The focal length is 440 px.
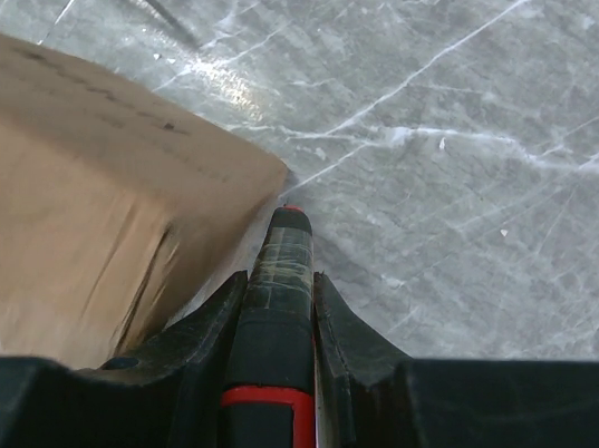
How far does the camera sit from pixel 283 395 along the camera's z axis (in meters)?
0.083

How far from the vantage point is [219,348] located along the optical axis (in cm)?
9.0

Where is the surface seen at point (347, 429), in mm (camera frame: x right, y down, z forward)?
(6, 26, 54)

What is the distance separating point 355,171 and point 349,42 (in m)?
0.087

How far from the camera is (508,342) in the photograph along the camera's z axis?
31.9 centimetres

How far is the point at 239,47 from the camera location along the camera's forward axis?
0.301 m

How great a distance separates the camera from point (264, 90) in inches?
11.97

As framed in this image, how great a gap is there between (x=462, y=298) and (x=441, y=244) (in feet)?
0.139

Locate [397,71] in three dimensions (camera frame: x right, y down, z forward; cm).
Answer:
(6.7, -10.4, 30.1)

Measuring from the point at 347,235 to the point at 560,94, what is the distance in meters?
0.174

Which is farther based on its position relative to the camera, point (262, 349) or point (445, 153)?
point (445, 153)

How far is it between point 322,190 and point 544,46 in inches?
7.02

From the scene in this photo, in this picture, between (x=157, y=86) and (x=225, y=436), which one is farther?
(x=157, y=86)

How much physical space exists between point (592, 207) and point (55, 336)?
337mm

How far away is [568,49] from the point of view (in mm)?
297

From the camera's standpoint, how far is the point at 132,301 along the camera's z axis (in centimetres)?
9.4

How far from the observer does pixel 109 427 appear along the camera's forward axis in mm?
47

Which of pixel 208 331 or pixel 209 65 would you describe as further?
pixel 209 65

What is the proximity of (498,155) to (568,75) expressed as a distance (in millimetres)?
70

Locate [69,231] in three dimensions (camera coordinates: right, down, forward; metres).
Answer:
(-0.049, 0.002, 0.092)

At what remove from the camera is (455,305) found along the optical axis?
1.039ft
